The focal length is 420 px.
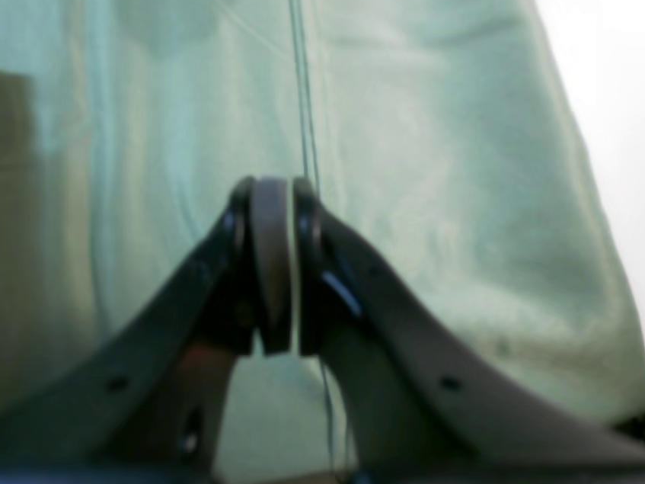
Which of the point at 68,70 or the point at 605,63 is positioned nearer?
the point at 68,70

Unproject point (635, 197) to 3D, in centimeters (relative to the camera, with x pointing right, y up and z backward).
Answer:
(19.4, 2.8, -27.6)

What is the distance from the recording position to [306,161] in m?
0.25

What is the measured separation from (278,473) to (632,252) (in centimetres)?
24.0

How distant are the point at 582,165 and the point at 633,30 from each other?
5.40 inches

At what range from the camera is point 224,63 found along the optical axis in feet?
0.85

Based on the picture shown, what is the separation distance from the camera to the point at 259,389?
0.21 metres

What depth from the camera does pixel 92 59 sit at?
9.53 inches

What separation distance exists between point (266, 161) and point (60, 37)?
15.1cm

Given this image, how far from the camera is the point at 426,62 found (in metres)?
0.28

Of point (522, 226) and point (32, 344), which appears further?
point (522, 226)

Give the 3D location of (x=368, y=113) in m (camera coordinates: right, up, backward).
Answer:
(0.028, 0.081, -0.266)

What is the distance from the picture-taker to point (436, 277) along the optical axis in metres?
0.24

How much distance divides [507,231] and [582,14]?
0.613 feet

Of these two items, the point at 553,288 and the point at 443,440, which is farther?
the point at 553,288

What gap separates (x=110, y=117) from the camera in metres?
0.23

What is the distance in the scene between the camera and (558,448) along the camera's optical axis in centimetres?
4.9
